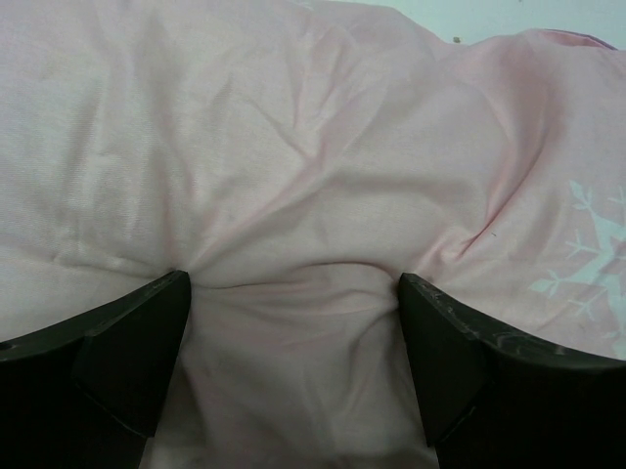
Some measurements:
Input: What is the range offset of pixel <471, 113> behind pixel <243, 413>?
[a] 33 millimetres
[b] 13 millimetres
[c] 54 millimetres
[d] 20 millimetres
Output: [a]
Input: Identify the one closer to the camera: pixel <113, 336> or pixel <513, 260>.
[a] pixel <513, 260>
[b] pixel <113, 336>
Output: [b]
Input: Pixel <123, 84> is how far from the camera?
[a] 129 millimetres
[b] 74 millimetres
[c] 225 millimetres
Output: [a]
Input: In this photo, does pixel <351, 349> lie less than 97 millimetres from the point the shot was taken from?
[a] Yes
[b] No
Output: [b]
Input: pixel <53, 219> further than 300 millimetres from cam
[a] No
[b] Yes
Output: [a]
